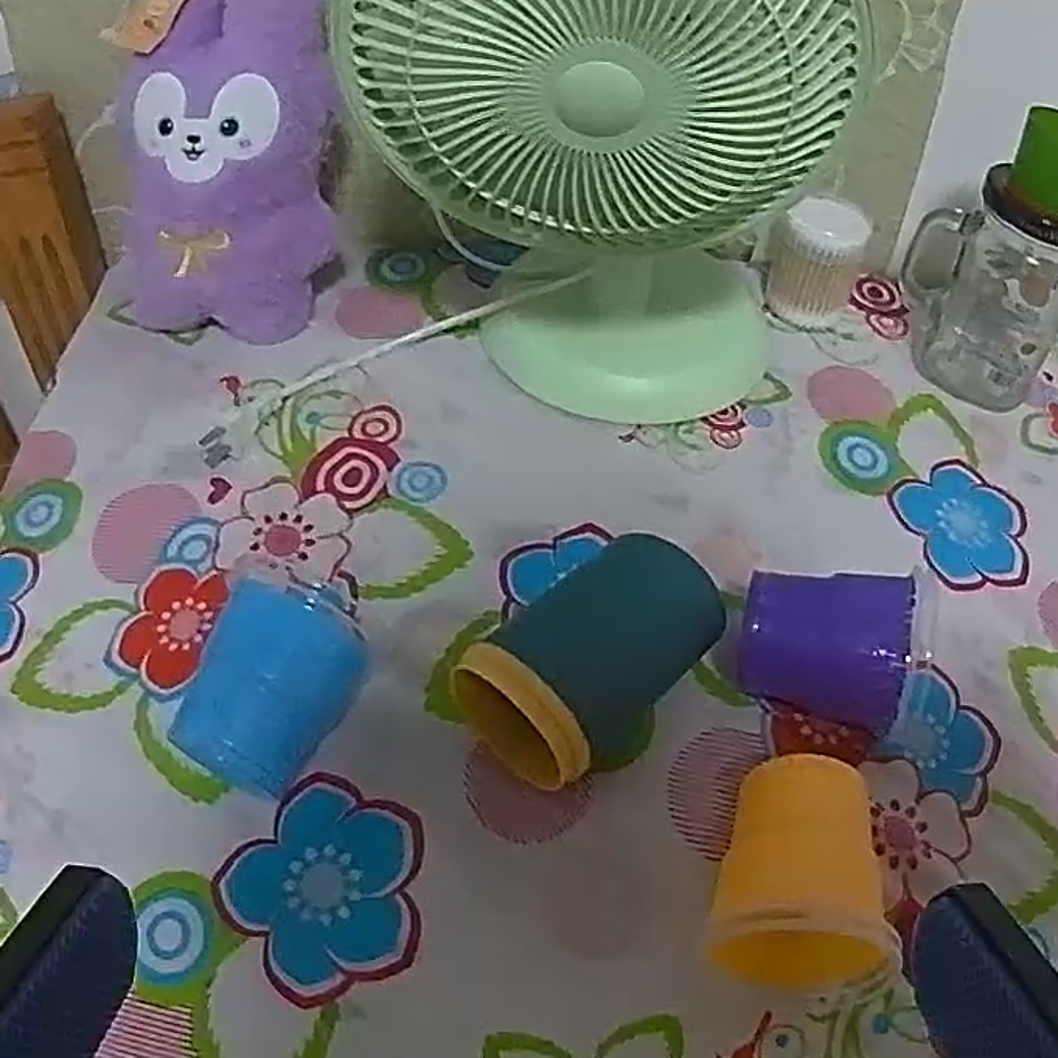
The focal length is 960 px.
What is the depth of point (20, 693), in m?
0.42
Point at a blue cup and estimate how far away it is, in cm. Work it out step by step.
Location: (280, 673)
Edges: (228, 781), (320, 588)
Size in pixels = √((320 − 228)² + (781 − 588)²) = 214 px
Actual size ≈ 8.7 cm
Distance = focal length × actual size ÷ size in pixels = 960 × 8.7 ÷ 214 = 39.0 cm
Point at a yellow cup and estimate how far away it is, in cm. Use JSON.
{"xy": [799, 918], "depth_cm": 30.2}
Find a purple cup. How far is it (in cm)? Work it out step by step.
Location: (824, 645)
Edges: (816, 715), (838, 573)
Size in pixels = √((838 − 816)² + (715 − 573)²) = 144 px
Actual size ≈ 6.2 cm
Distance = focal length × actual size ÷ size in pixels = 960 × 6.2 ÷ 144 = 41.3 cm
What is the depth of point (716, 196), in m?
0.38
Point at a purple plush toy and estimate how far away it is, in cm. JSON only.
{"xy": [229, 112], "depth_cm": 47.4}
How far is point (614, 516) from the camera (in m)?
0.49
